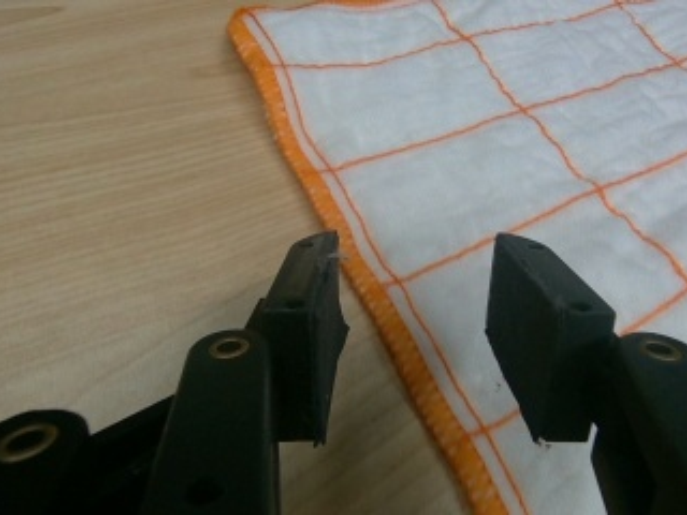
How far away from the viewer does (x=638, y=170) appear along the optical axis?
16.7 centimetres

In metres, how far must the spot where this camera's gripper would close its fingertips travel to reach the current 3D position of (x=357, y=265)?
0.029

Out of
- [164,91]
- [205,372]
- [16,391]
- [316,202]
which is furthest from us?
[164,91]

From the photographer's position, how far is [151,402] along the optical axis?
0.380 feet

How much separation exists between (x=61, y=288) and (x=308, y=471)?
8.2 cm

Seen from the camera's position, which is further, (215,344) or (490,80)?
(490,80)

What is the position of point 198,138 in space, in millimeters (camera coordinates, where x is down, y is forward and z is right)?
(-40, 160, -49)

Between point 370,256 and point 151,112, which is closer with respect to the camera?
point 370,256

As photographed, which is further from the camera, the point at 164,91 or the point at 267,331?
the point at 164,91

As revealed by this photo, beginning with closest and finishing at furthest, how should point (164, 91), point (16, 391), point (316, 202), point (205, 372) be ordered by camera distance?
point (205, 372)
point (16, 391)
point (316, 202)
point (164, 91)

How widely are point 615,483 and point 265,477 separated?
4.9cm

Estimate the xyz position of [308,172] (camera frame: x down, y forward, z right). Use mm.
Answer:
(-28, 155, -11)

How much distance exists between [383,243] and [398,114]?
5.8 cm

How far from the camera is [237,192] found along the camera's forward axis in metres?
0.150

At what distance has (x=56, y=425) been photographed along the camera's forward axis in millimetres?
60

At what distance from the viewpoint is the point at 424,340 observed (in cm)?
12.7

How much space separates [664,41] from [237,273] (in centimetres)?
22.8

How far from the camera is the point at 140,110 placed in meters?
0.165

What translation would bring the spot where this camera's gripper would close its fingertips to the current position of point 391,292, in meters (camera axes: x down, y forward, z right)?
(0.003, 0.022, -0.003)

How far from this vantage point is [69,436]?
58mm

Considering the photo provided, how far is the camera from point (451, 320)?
131 millimetres

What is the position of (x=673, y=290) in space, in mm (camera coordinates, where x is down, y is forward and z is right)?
(11, 140, 105)

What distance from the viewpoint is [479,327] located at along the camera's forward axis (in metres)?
0.131

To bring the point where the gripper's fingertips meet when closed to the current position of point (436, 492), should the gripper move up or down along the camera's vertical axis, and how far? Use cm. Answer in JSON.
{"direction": "down", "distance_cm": 4.8}

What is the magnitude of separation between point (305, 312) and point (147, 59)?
0.150 metres

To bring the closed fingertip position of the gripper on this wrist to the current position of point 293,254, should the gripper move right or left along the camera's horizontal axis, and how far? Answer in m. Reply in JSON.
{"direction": "left", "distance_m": 0.027}

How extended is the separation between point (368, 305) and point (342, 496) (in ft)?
0.160
